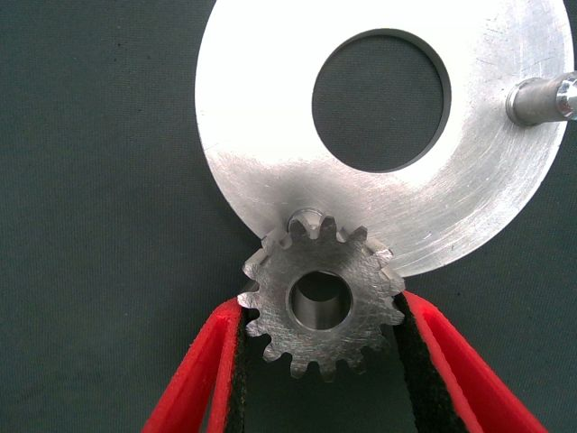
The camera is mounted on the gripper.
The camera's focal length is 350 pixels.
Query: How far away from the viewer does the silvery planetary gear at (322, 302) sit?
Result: 102 mm
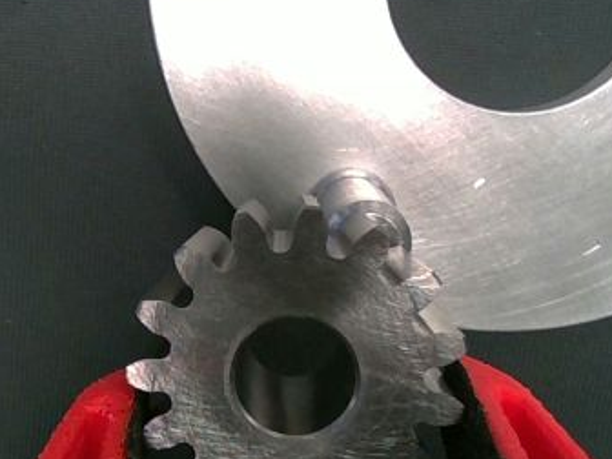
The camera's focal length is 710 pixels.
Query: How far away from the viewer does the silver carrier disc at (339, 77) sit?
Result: 129 mm
